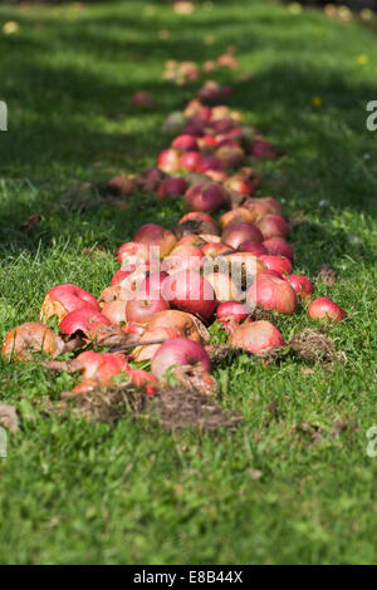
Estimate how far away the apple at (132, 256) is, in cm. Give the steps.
Edge pixels: (116, 255), (148, 255)
Actual span ≈ 20.6 cm
Span in the image = 148 - 116 = 32 px
Focal length ≈ 680 px
Depth = focal length · actual span / span in the image = 680 · 20.6 / 32 = 437.8 cm
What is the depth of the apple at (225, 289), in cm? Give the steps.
Edge pixels: (216, 272), (230, 301)
Actual span ≈ 18.0 cm
Span in the image = √((230 - 216)² + (301 - 272)²) = 32 px
Depth = focal length · actual span / span in the image = 680 · 18.0 / 32 = 382.5 cm
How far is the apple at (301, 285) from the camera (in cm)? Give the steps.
Edge pixels: (292, 274), (308, 297)
Actual span ≈ 16.5 cm
Span in the image = √((308 - 292)² + (297 - 274)²) = 28 px
Depth = focal length · actual span / span in the image = 680 · 16.5 / 28 = 400.7 cm
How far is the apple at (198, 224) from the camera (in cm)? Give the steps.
Edge pixels: (177, 226), (218, 228)
Actual span ≈ 28.5 cm
Span in the image = √((218 - 177)² + (228 - 226)²) = 41 px
Depth = focal length · actual span / span in the image = 680 · 28.5 / 41 = 472.7 cm
